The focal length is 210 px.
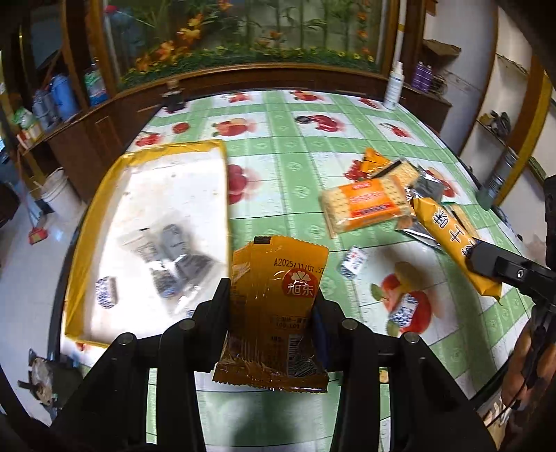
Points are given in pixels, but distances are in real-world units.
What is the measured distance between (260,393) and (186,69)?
1.393 metres

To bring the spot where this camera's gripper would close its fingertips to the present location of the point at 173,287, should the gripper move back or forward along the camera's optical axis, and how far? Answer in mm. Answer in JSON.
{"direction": "forward", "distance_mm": 46}

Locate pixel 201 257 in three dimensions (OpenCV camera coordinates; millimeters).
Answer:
(-63, 28, 196)

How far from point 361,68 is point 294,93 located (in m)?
0.946

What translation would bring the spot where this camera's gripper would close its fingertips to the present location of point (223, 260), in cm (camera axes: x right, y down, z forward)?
(-4.6, -0.1, 9.2)

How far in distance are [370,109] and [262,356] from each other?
0.654m

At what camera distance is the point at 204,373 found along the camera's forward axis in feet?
0.506

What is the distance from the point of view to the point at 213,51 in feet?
2.970

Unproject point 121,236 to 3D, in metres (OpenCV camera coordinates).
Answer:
(-0.197, 0.011, 0.242)

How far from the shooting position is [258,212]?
26.6cm

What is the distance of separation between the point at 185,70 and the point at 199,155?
1062 mm

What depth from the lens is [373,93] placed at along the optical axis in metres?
1.111

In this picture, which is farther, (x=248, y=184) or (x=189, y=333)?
(x=248, y=184)

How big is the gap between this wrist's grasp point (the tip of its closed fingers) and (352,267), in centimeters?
11.3

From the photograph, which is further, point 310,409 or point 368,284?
point 368,284

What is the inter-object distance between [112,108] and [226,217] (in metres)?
1.385

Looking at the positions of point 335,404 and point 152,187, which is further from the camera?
point 152,187

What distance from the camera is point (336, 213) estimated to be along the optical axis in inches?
9.42

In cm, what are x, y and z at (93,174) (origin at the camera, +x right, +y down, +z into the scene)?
(-124.3, -38.8, 111.6)

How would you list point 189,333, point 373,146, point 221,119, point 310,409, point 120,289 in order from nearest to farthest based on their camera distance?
point 189,333 < point 310,409 < point 120,289 < point 373,146 < point 221,119

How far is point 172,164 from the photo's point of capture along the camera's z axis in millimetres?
320

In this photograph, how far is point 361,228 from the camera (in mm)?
250

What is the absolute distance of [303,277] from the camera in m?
0.103

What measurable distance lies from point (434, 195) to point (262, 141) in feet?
1.021

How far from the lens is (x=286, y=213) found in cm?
26.5

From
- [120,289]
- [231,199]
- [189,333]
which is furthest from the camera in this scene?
[231,199]

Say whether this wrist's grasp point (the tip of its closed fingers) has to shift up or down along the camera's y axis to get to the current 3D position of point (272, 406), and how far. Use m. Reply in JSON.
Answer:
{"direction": "down", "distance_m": 0.118}
